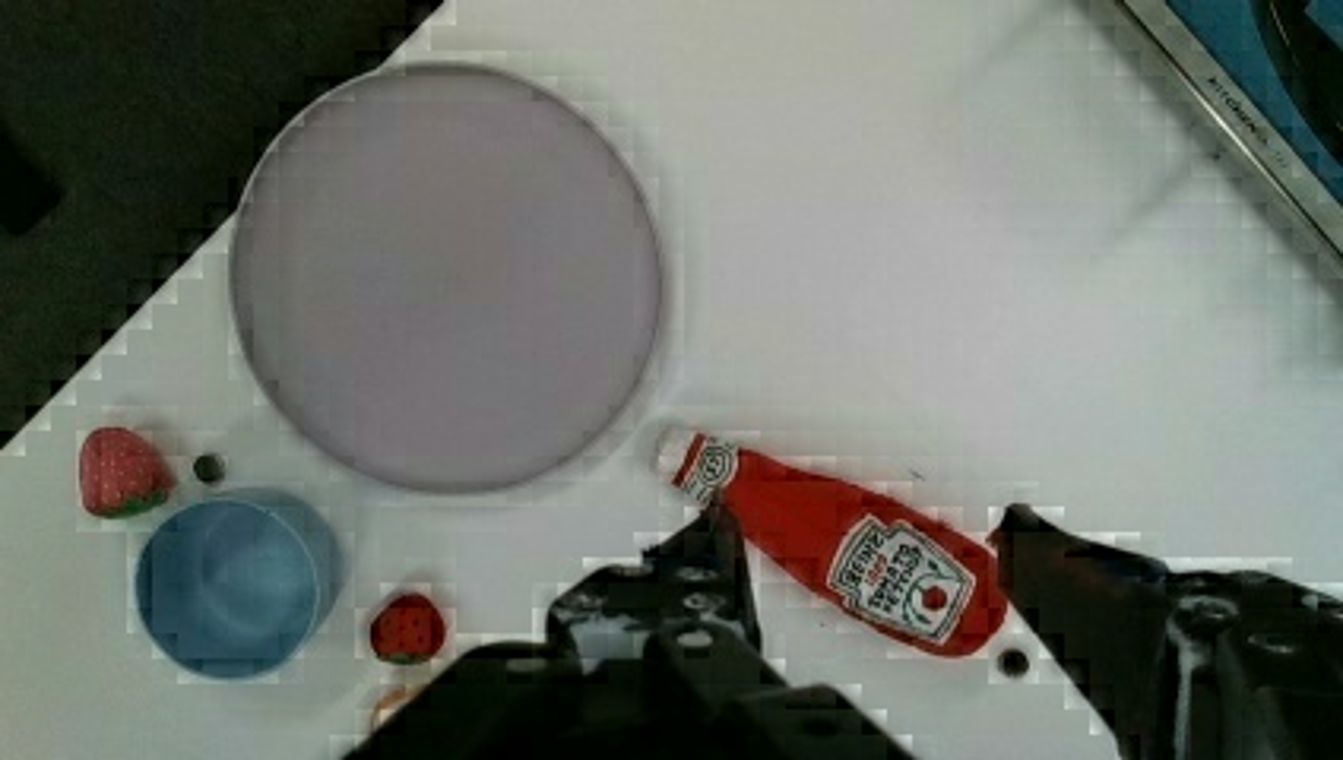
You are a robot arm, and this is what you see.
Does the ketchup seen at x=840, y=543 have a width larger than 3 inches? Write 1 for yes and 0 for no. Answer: 0
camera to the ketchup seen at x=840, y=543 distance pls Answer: 54.5 centimeters
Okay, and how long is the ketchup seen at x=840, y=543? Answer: 21.2 centimeters
